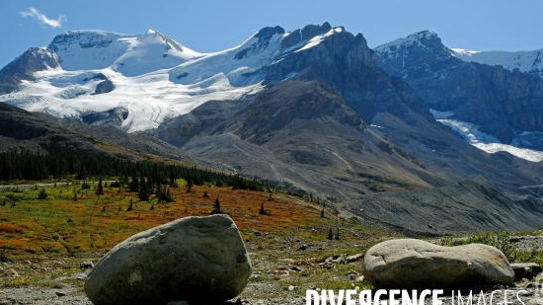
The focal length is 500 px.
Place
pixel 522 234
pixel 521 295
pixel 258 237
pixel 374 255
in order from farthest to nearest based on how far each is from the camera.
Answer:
pixel 258 237, pixel 522 234, pixel 374 255, pixel 521 295

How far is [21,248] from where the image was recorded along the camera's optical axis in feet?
129

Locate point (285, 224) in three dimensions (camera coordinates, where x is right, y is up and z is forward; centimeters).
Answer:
(194, -982, 6769)

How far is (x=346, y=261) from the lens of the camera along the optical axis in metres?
28.0

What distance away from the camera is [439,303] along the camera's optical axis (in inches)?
564

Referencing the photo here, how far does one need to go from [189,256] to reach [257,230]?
141 ft

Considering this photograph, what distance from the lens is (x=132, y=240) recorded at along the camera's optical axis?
16.4 metres

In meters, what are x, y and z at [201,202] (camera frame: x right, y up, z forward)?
(-10.89, -7.89, 77.69)

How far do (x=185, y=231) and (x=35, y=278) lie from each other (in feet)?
54.0

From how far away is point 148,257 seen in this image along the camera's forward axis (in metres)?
15.8

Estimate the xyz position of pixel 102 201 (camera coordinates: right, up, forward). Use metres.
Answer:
(-23.26, -6.79, 68.07)

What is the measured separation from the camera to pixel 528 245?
26785mm

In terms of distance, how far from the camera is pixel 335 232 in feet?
226

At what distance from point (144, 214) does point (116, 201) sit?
9.54m

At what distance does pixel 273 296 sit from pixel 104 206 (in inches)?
1940

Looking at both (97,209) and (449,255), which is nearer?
(449,255)

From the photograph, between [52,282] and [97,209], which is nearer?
[52,282]

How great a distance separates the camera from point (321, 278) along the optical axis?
74.2 feet

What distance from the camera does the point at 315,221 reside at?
77487 millimetres

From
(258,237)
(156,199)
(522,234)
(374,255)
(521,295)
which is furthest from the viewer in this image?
(156,199)

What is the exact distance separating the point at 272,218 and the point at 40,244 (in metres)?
35.6

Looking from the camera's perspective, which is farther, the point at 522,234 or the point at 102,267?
the point at 522,234

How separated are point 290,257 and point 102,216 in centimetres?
2831
